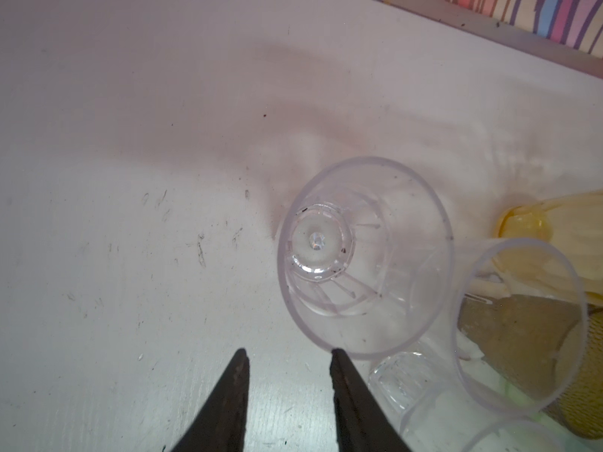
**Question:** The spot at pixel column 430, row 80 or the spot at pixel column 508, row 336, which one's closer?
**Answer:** spot at pixel column 508, row 336

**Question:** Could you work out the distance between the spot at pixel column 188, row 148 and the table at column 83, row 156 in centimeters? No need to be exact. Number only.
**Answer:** 7

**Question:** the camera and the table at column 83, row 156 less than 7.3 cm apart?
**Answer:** No.

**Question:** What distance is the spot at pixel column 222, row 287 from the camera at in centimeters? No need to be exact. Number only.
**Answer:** 19

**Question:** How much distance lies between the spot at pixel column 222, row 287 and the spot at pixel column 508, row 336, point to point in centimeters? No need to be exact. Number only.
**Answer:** 20

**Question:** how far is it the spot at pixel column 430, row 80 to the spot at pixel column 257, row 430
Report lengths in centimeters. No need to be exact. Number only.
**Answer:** 30

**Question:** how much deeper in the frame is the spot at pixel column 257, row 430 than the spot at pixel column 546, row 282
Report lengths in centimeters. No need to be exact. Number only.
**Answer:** 4

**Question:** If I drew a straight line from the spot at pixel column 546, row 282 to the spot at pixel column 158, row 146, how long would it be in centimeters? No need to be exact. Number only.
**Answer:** 26

